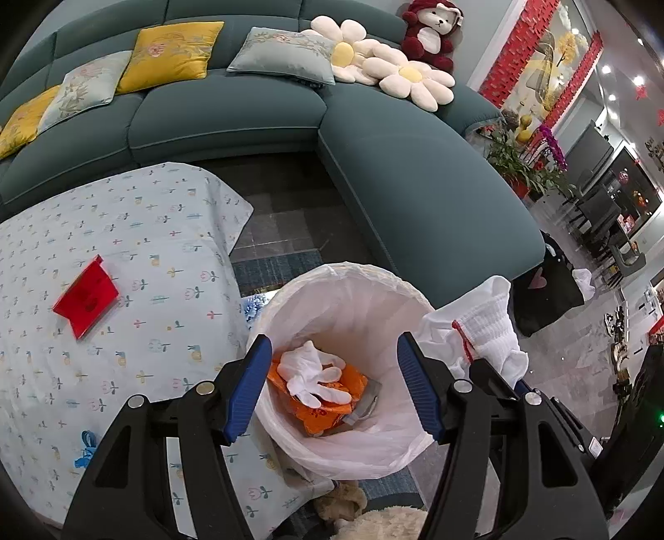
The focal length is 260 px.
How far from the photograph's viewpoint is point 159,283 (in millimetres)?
261

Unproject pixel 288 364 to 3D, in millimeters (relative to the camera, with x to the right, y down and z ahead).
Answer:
(-66, 139, 355)

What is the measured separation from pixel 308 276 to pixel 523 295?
122.5 centimetres

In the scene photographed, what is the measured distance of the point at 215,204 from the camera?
40.1cm

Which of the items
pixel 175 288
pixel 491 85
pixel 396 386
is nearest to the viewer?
pixel 175 288

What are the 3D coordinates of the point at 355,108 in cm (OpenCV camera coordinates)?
(8.1, -58.1, 78.8)

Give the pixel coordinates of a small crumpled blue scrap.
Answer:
(88, 450)

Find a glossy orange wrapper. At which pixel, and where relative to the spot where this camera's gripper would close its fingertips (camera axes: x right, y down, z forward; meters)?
[321, 412], offset (-0.017, 0.187, 0.225)

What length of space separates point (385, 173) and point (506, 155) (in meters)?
1.275

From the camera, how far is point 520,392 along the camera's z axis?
13.0 cm

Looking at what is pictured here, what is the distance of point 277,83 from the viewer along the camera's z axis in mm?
751

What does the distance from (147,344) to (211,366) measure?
81mm

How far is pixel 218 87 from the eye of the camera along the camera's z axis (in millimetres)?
655

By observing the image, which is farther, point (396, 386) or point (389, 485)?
point (389, 485)

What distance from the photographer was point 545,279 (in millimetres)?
874

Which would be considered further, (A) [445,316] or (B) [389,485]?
(B) [389,485]

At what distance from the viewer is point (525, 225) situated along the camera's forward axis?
724 millimetres

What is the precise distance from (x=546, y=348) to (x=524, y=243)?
835 mm

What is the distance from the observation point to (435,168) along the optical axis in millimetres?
674
